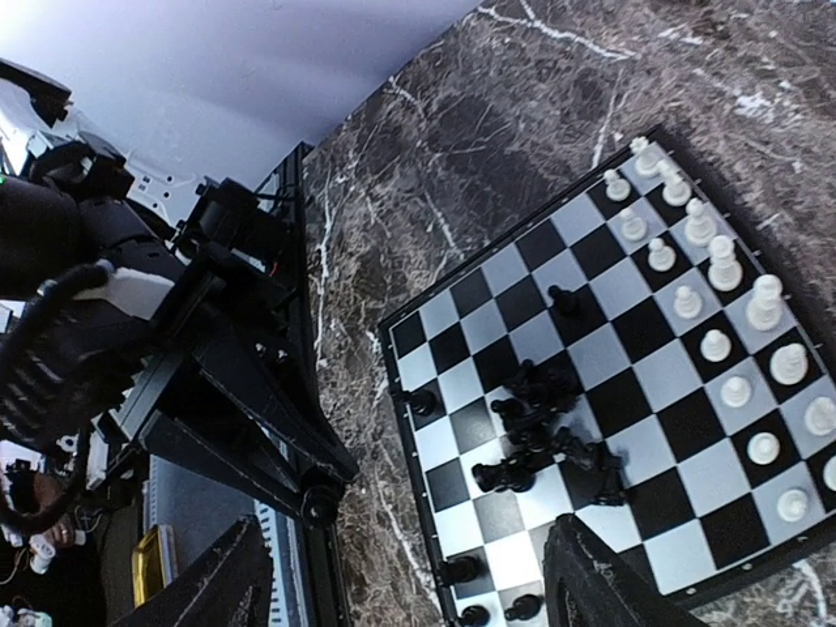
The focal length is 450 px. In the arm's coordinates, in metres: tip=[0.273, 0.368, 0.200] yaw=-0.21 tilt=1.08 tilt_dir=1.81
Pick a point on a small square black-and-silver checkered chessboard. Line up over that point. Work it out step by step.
Small square black-and-silver checkered chessboard: pixel (700, 529)
Where the gripper would land: (608, 517)
Error right in the picture ≈ 0.051 m
Error up in the picture ≈ -0.015 m
Picture right, in the arm's axes = (cos(yaw), sin(yaw)) = (cos(-0.21), sin(-0.21)) = (0.978, -0.208)
Picture up, in the arm's axes = (-sin(yaw), cos(yaw)) = (0.208, 0.978)
Move = error right × picture right + error up × picture up = 0.051 × (0.978, -0.208) + (-0.015) × (0.208, 0.978) = (0.047, -0.025) m
New position = tip + move = (0.273, 0.368) + (0.047, -0.025) = (0.320, 0.343) m
Length of the move = √(0.047² + (-0.025)²) = 0.053 m
Lined up to begin with (within 0.02 m)? 0.053 ≥ 0.02, so no
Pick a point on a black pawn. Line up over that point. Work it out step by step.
Black pawn: pixel (527, 606)
Where the gripper would land: (608, 517)
Error right in the picture ≈ -0.050 m
Error up in the picture ≈ -0.049 m
Picture right, in the arm's axes = (cos(yaw), sin(yaw)) = (cos(-0.21), sin(-0.21)) = (0.978, -0.208)
Picture up, in the arm's axes = (-sin(yaw), cos(yaw)) = (0.208, 0.978)
Move = error right × picture right + error up × picture up = -0.050 × (0.978, -0.208) + (-0.049) × (0.208, 0.978) = (-0.059, -0.038) m
New position = tip + move = (0.273, 0.368) + (-0.059, -0.038) = (0.214, 0.330) m
Length of the move = √((-0.059)² + (-0.038)²) = 0.070 m
Lined up to begin with (within 0.02 m)? 0.070 ≥ 0.02, so no
